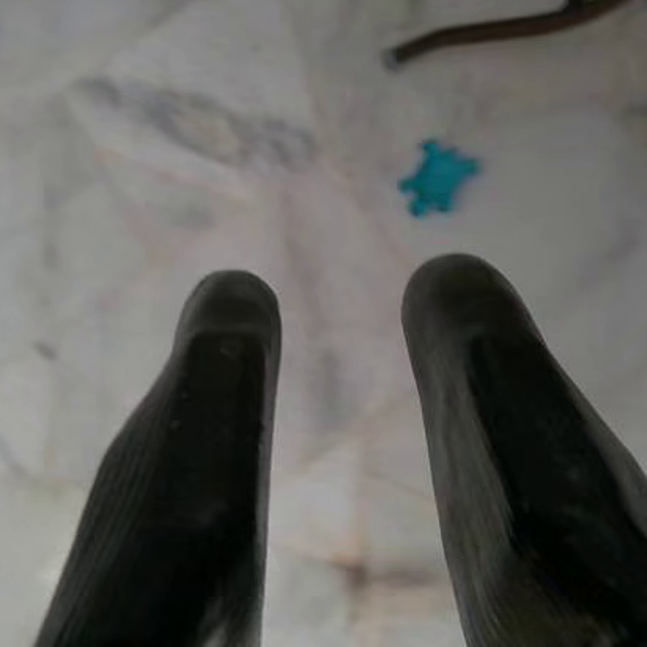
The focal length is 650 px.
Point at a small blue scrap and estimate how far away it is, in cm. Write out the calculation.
Pixel: (436, 178)
Endpoints: (415, 215), (456, 146)
Apparent size = √((456 - 415)² + (215 - 146)²) = 80 px
Actual size ≈ 10.0 cm
Depth = focal length × actual size / apparent size = 650 × 10.0 / 80 = 81.2 cm
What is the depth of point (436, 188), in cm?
77.1
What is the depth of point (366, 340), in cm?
74.5
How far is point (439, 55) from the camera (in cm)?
83.4
